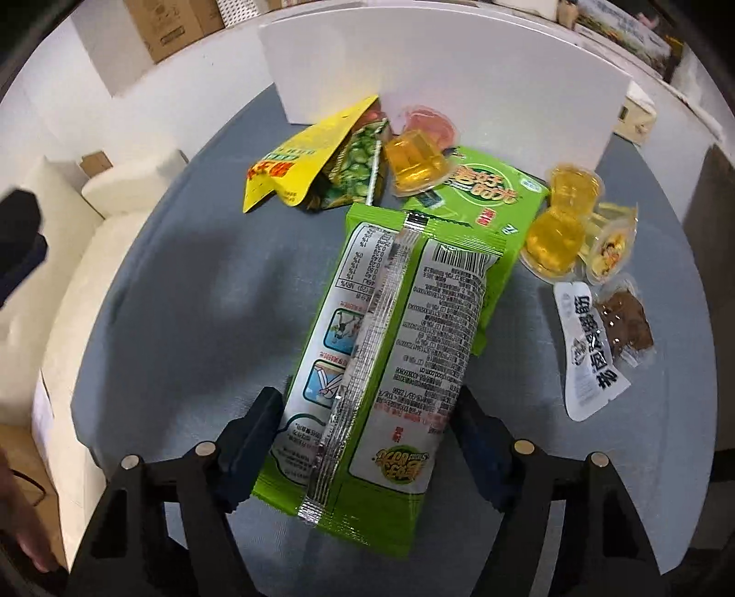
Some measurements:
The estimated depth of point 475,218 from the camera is 14 cm.
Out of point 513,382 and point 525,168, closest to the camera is point 513,382.
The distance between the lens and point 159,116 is 43 cm.
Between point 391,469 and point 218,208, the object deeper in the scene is point 218,208.
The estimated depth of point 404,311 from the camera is 11 cm.
